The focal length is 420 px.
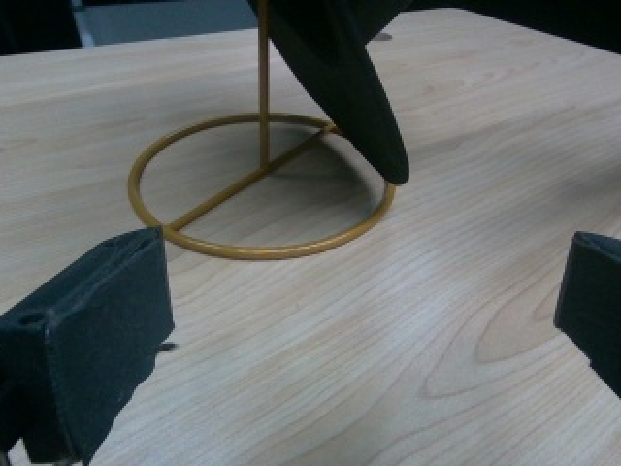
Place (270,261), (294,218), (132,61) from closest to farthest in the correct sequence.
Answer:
(270,261)
(294,218)
(132,61)

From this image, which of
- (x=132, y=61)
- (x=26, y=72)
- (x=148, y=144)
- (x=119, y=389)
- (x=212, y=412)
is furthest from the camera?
(x=132, y=61)

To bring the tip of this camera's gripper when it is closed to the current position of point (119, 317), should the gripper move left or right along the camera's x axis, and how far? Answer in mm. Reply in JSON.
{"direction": "left", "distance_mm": 47}

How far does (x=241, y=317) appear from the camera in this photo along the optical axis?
177 mm

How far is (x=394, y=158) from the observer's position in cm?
19.5

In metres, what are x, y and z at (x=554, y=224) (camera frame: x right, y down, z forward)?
(0.139, -0.005, 0.235)

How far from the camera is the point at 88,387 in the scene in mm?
67

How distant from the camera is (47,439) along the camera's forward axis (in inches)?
2.51

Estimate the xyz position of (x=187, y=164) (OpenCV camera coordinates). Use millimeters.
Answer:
(-78, -44, 271)

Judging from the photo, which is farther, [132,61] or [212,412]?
[132,61]

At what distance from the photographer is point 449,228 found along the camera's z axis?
0.749 feet

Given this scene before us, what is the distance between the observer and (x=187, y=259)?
0.203 m

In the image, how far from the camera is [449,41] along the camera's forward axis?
52.7 cm

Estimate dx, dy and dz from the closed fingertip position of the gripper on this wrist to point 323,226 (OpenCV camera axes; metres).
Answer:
(-0.006, -0.011, 0.113)

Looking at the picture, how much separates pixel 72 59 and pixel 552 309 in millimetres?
464

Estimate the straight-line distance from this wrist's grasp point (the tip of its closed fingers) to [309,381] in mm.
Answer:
64

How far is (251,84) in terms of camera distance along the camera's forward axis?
0.385 meters

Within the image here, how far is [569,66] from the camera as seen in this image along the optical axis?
0.470 metres

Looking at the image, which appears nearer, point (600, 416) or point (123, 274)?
point (123, 274)

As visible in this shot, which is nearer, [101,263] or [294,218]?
[101,263]

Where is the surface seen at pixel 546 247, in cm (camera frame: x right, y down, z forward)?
(12.5, 0.8, 21.8)

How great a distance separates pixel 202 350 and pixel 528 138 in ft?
0.943

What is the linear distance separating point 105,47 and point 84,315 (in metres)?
0.471

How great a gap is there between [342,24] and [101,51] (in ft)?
1.231

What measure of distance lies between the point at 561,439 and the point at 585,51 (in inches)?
22.05

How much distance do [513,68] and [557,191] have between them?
0.257m

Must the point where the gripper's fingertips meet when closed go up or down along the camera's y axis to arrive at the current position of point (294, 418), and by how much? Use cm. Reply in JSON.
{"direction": "down", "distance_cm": 5.6}
